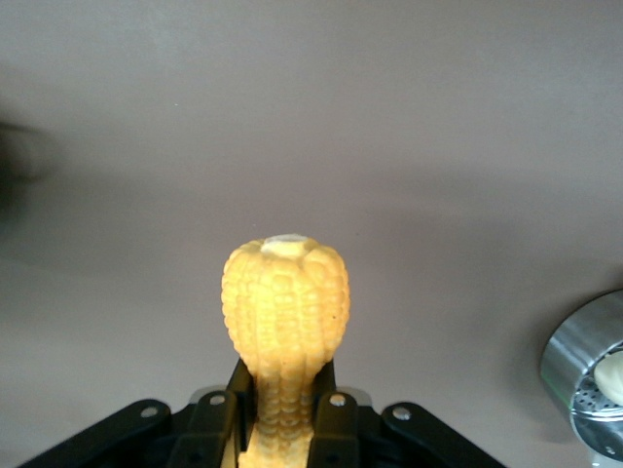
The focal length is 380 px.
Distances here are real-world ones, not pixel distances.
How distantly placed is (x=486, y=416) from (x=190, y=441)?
0.63 m

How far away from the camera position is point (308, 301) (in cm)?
12.8

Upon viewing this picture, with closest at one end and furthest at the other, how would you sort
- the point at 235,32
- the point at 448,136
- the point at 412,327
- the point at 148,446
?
the point at 148,446
the point at 235,32
the point at 448,136
the point at 412,327

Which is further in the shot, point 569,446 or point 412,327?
point 569,446

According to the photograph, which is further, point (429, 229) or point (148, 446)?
point (429, 229)

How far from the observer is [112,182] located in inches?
18.99

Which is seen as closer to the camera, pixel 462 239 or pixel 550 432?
pixel 462 239

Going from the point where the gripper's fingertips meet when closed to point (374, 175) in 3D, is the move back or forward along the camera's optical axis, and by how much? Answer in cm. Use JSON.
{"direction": "forward", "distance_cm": 30.1}

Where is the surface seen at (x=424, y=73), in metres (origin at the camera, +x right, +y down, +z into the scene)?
(0.125, -0.182, 0.422)

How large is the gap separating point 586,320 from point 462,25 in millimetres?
402

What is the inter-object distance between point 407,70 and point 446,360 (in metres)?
0.41

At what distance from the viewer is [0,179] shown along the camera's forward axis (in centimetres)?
48.7

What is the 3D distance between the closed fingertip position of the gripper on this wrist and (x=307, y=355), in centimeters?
3.8

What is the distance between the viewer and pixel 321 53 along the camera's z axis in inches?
16.49

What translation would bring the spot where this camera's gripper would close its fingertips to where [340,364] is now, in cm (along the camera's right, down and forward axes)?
(5.0, 13.4, 40.4)

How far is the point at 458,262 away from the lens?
50.2 centimetres

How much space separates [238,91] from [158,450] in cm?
40.6

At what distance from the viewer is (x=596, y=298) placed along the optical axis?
50.7 cm

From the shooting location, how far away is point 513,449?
0.62 meters

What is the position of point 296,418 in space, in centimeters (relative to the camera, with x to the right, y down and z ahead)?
(-0.6, 6.5, 13.4)

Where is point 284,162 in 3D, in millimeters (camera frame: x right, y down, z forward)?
(-36, -90, 464)

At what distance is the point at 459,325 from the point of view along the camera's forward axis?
536 millimetres

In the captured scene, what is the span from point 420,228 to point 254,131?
0.791ft

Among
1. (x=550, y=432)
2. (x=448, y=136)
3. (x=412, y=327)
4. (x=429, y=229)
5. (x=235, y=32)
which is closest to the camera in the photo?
(x=235, y=32)

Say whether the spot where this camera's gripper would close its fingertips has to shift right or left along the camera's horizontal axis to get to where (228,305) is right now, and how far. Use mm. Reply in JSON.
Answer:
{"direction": "left", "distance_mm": 20}

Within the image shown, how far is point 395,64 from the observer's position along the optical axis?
1.378ft

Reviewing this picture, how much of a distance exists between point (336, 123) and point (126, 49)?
0.25 m
